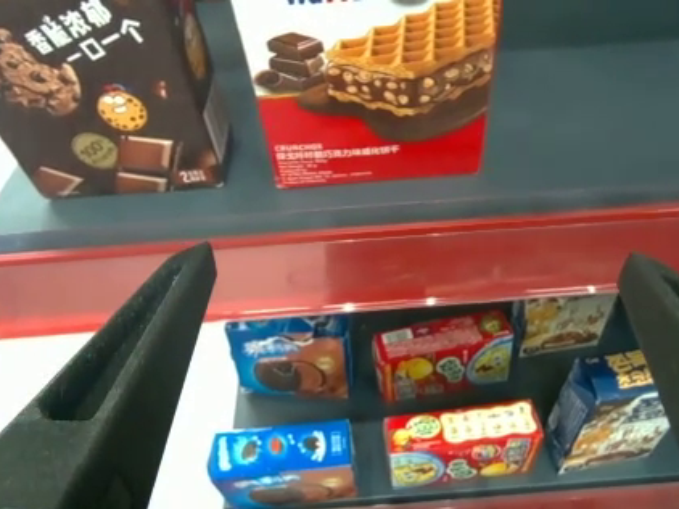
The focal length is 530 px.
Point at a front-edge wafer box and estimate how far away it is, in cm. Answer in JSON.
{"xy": [369, 66], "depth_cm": 18.0}
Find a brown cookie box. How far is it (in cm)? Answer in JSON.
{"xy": [82, 71], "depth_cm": 18.0}
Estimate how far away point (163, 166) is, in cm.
21.1
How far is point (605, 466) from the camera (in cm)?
50.0
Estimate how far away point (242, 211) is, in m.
0.208
